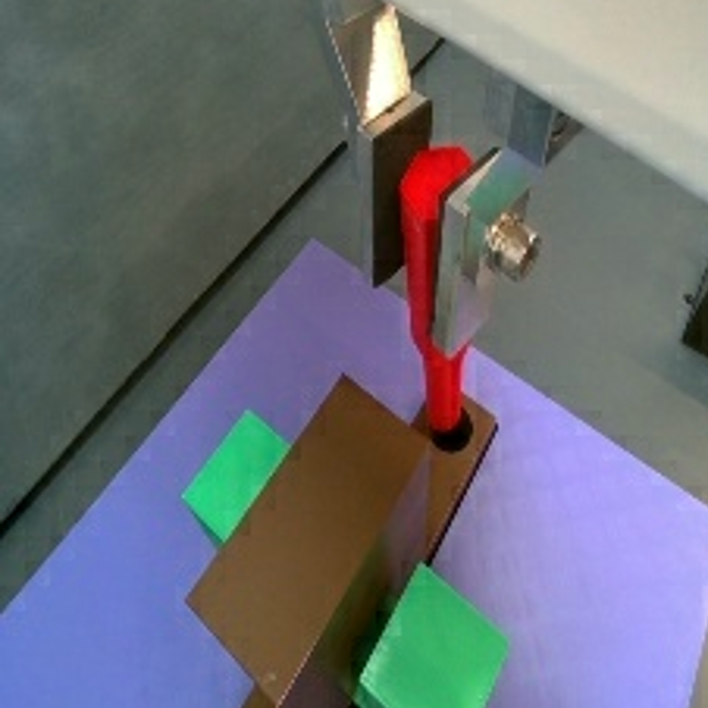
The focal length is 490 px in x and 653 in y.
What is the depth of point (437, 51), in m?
0.463
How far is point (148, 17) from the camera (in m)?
0.306
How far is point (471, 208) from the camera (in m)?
0.107
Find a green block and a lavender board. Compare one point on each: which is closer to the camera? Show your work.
Green block: at (427, 684), depth: about 12.7 cm
Lavender board: at (599, 574), depth: about 19.5 cm
Compare the depths: 12.7 < 19.5
Answer: green block
